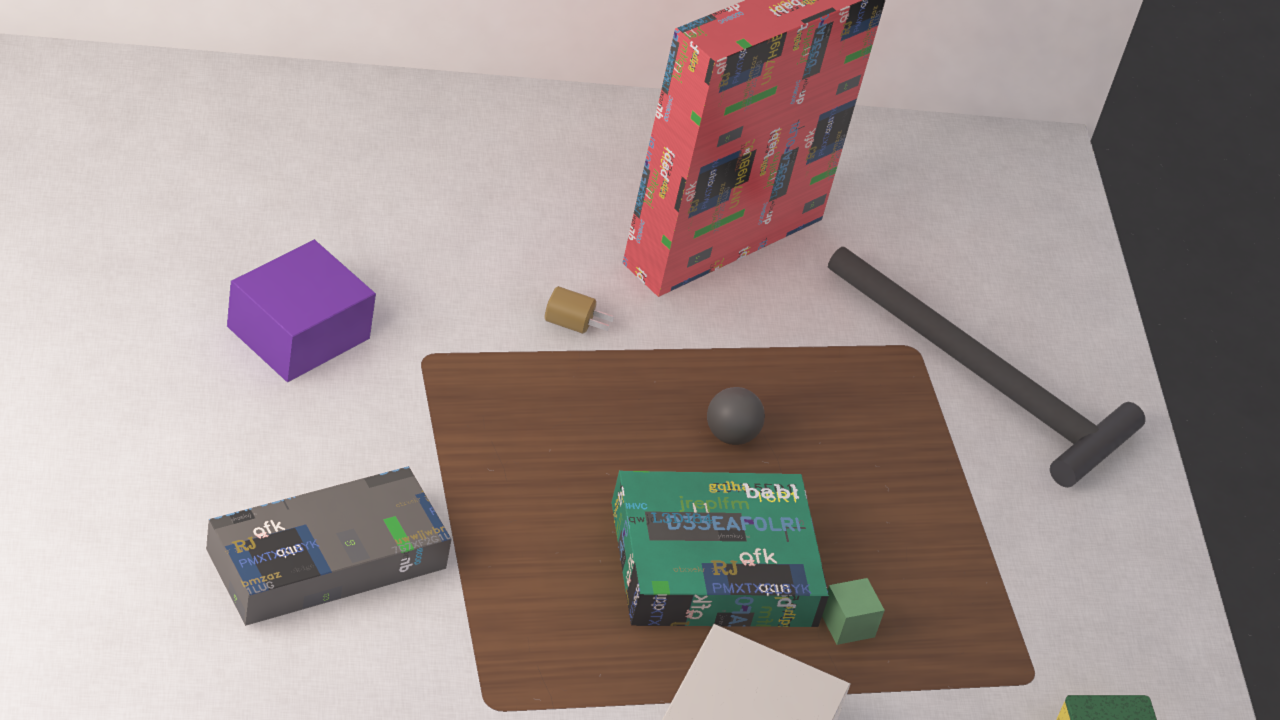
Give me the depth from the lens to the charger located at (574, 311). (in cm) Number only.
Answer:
237
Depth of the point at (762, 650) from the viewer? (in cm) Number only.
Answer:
210
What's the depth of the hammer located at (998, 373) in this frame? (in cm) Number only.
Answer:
241
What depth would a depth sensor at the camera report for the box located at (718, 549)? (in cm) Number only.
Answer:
218
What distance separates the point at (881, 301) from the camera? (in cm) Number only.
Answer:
247
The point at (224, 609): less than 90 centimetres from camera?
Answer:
No
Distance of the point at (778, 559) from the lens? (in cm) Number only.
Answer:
219
